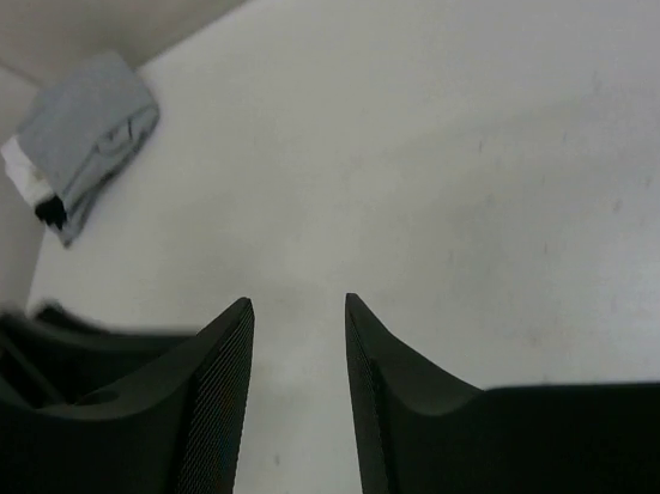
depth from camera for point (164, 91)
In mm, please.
615 mm.
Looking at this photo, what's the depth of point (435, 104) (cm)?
35.8 cm.
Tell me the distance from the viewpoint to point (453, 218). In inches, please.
12.7 in.
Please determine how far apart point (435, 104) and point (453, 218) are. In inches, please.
3.7 in.
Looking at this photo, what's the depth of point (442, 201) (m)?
0.332 m.
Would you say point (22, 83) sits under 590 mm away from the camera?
No.
